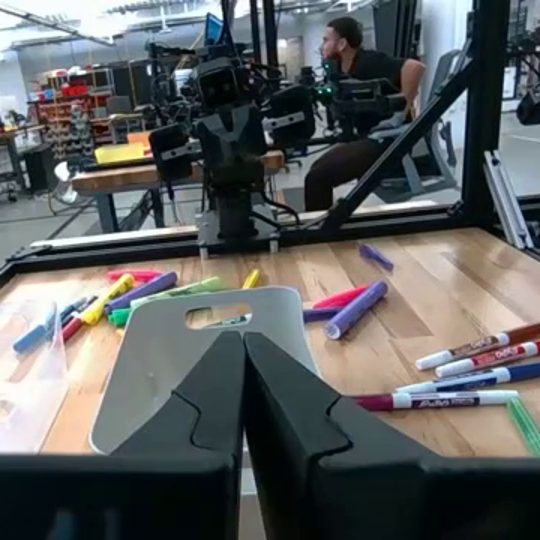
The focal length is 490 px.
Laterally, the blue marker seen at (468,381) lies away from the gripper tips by 0.195 metres to the right.
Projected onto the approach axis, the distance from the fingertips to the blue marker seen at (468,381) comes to 0.230 metres.
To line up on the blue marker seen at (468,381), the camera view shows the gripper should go down.
